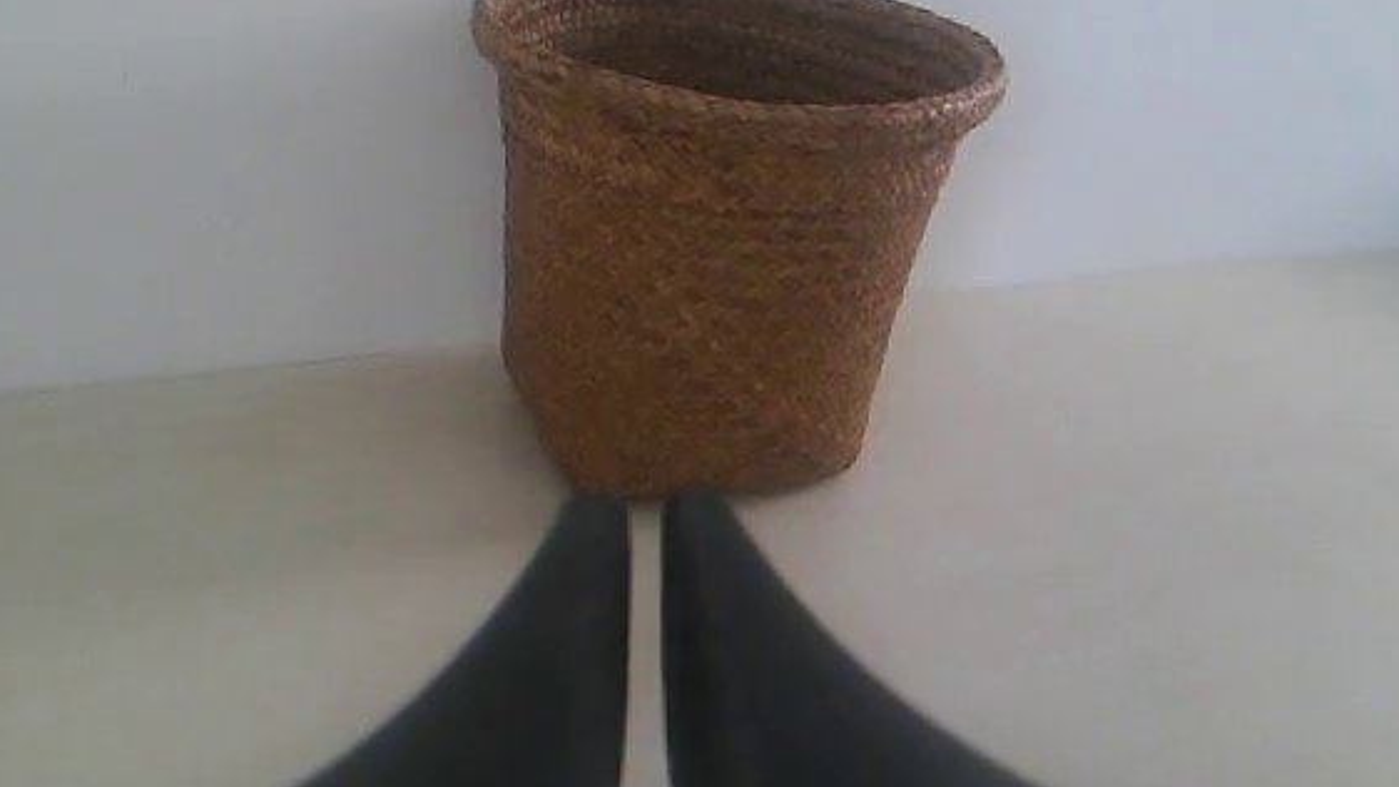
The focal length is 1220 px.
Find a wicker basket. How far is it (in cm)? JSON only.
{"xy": [735, 138], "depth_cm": 48.5}
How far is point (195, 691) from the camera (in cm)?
49.1
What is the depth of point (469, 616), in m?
0.540
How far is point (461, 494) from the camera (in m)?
0.622
